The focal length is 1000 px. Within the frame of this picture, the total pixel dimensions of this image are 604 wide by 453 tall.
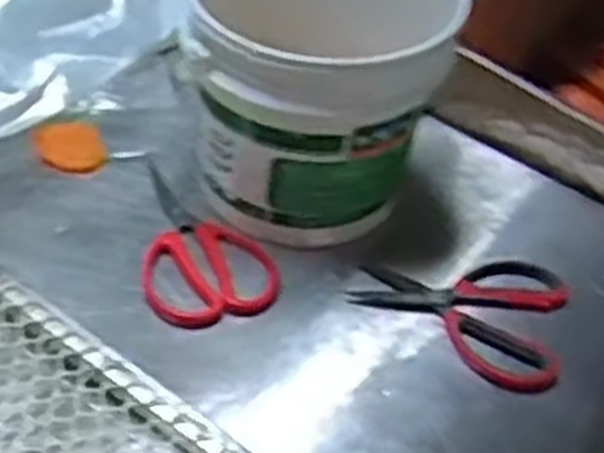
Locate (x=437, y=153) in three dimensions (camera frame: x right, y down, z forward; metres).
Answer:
(0.111, -0.059, 0.853)

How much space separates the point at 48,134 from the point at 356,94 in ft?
0.929

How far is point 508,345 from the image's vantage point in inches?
27.95

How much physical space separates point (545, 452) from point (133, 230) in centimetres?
33.9

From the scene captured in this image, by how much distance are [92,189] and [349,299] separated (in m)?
0.222

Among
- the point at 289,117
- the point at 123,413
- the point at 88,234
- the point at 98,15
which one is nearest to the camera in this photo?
the point at 123,413

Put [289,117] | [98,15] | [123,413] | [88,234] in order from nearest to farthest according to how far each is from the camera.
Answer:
1. [123,413]
2. [289,117]
3. [88,234]
4. [98,15]

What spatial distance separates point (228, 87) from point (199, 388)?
206mm

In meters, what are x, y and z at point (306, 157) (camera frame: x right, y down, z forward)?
(0.002, -0.047, 0.708)

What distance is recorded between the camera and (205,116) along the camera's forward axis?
0.729m

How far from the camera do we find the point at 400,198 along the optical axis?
806 millimetres

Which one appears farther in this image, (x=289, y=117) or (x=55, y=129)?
(x=55, y=129)

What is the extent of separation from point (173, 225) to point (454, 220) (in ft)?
0.742

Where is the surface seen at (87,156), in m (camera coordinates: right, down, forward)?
(-0.174, -0.057, 0.800)

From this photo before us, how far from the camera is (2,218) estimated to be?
0.745 metres

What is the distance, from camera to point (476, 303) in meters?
0.731

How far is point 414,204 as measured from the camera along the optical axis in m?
0.811

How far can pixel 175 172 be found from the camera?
80.0 cm

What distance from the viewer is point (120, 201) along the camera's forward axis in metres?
0.782

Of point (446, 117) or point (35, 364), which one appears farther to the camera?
point (446, 117)

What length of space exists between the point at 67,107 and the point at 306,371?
0.314m

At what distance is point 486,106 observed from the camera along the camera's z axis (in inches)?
33.59
